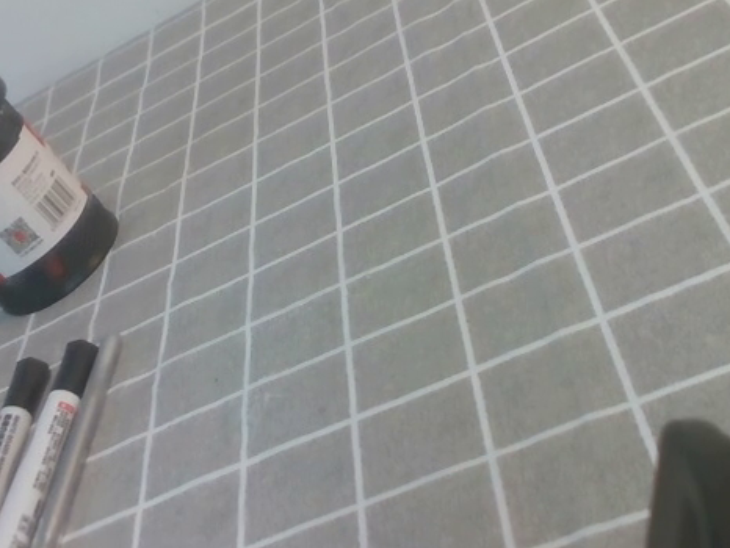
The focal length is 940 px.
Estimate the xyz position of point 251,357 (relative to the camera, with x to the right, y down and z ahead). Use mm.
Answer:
(-49, 36, 403)

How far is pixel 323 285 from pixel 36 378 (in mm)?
147

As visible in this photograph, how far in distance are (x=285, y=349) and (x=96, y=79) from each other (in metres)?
0.43

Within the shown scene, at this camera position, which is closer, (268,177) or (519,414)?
(519,414)

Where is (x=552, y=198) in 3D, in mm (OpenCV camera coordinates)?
(74, -30, 378)

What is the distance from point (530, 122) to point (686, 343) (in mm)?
156

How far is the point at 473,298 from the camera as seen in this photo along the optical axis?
36.1 cm

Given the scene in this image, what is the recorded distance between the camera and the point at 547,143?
0.40 meters

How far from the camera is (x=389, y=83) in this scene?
512mm

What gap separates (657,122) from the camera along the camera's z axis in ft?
1.24

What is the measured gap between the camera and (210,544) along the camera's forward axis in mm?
338

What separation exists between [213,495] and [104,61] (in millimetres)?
506

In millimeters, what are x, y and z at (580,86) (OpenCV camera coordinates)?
(94, -82, 421)

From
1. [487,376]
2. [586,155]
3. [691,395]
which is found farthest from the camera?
[586,155]

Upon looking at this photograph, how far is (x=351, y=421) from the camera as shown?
0.35 metres

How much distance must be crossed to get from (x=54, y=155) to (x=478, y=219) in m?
0.25

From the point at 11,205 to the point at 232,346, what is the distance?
0.16 meters

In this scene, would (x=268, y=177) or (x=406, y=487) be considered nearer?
(x=406, y=487)

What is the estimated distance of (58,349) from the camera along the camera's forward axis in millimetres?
482

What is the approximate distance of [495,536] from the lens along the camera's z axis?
0.922 ft

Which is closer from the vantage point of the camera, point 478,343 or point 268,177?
point 478,343

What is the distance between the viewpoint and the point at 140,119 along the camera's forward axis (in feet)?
2.12

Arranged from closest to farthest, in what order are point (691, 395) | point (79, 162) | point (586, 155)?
1. point (691, 395)
2. point (586, 155)
3. point (79, 162)
